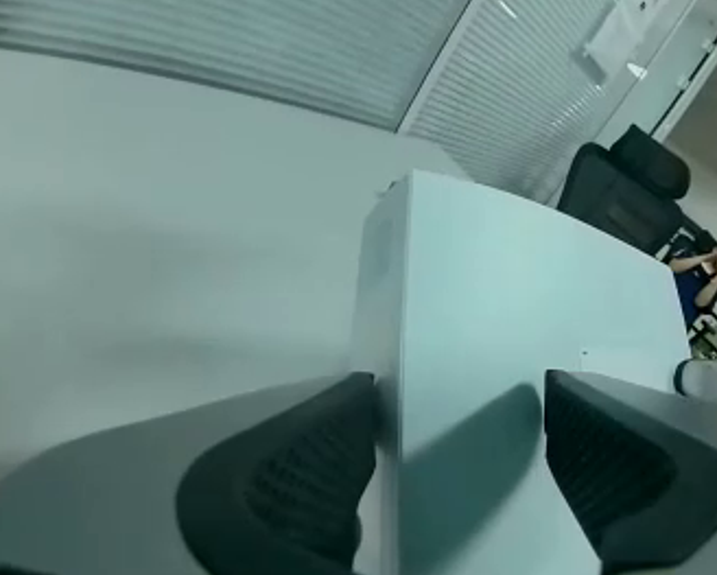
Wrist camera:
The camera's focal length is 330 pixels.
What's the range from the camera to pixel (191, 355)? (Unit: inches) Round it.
10 in.
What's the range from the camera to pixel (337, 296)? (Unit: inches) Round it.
14 in.
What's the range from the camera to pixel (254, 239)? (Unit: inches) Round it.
15 in.
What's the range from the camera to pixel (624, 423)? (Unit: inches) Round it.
2 in.
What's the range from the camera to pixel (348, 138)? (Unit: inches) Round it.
26 in.
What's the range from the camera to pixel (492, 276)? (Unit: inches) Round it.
4 in.
